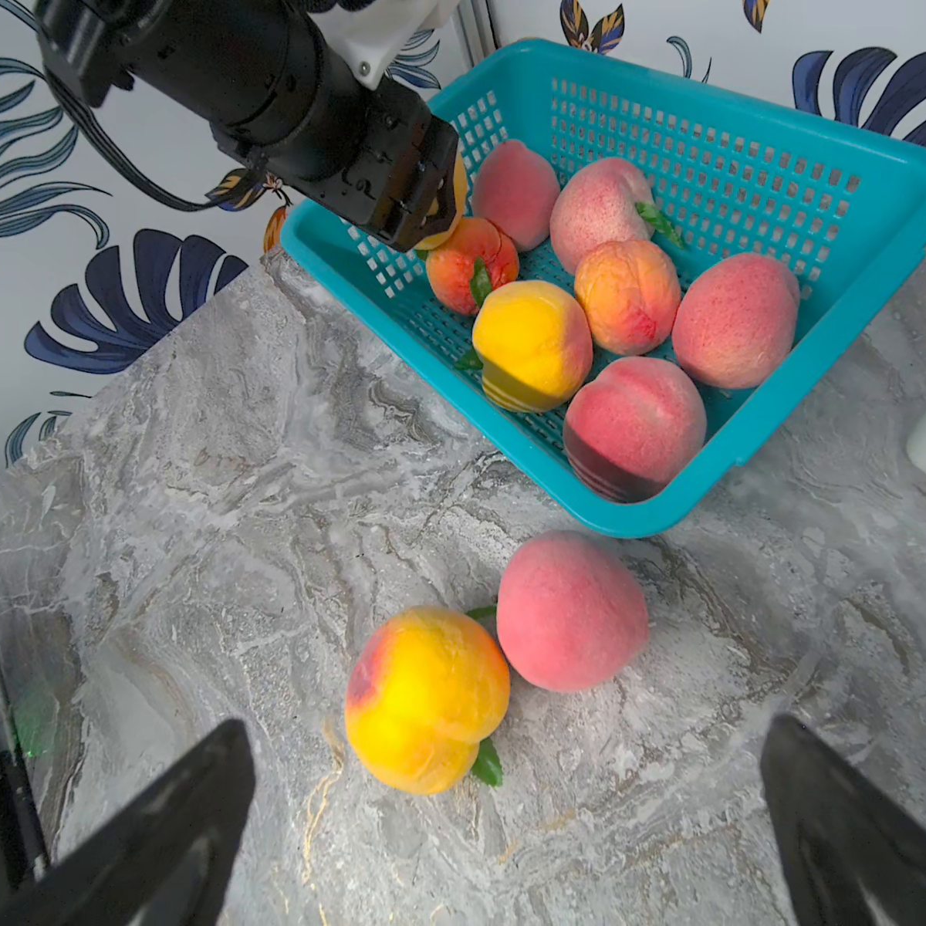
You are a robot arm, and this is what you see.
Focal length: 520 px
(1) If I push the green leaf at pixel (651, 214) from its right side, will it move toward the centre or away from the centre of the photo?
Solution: Toward the centre.
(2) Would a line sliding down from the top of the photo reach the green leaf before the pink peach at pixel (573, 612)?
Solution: Yes.
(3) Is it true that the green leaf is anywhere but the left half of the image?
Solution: Yes.
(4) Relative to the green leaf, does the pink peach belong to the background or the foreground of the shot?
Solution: The foreground.
